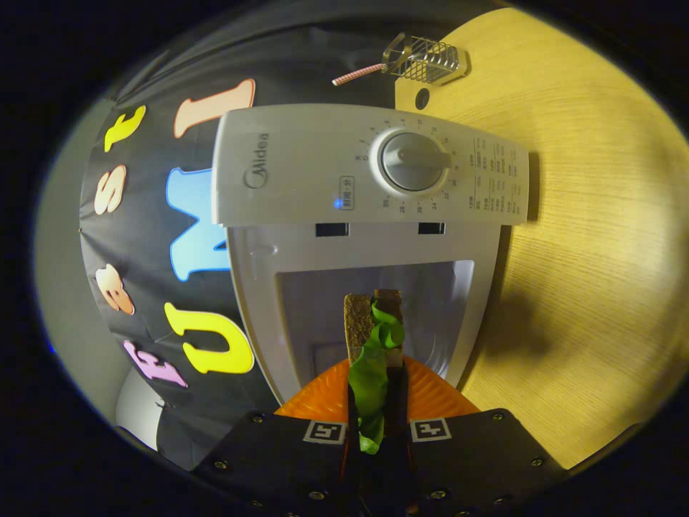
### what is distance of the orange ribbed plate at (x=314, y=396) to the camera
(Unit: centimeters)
Approximately 9.1 cm.

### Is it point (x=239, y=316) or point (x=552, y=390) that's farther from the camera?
Point (x=239, y=316) is more distant.

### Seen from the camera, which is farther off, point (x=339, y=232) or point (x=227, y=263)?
Point (x=227, y=263) sits farther back.

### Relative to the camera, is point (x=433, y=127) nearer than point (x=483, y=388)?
Yes.

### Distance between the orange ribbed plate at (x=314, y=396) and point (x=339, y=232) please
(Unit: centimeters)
Straight line: 11.6 cm.

